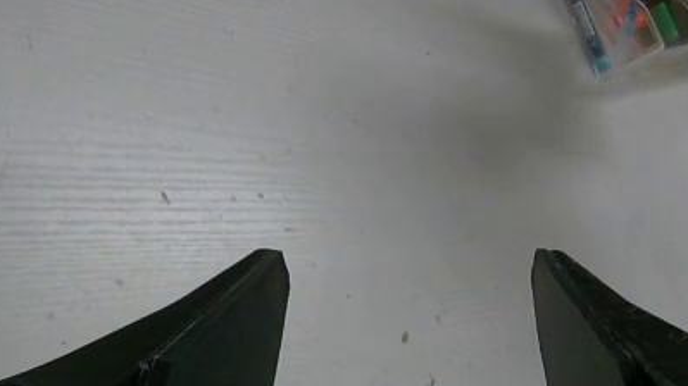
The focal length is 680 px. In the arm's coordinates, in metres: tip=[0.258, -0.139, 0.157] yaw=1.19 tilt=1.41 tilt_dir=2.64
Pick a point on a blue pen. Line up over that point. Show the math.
Blue pen: at (592, 40)
Going straight down, the gripper lands at: (175, 377)
Error right in the picture ~ 0.273 m
Error up in the picture ~ 0.293 m
Picture right, in the arm's axes = (cos(yaw), sin(yaw)) = (cos(1.19), sin(1.19)) = (0.372, 0.928)
Picture up, in the arm's axes = (-sin(yaw), cos(yaw)) = (-0.928, 0.372)
Move = error right * picture right + error up * picture up = 0.273 * (0.372, 0.928) + 0.293 * (-0.928, 0.372) = (-0.170, 0.362) m
Target = tip + move = (0.258, -0.139) + (-0.170, 0.362) = (0.088, 0.223) m
Length of the move = sqrt((-0.170)**2 + 0.362**2) = 0.400 m
Lined up before moving (within 0.02 m)? 0.400 >= 0.02, so no
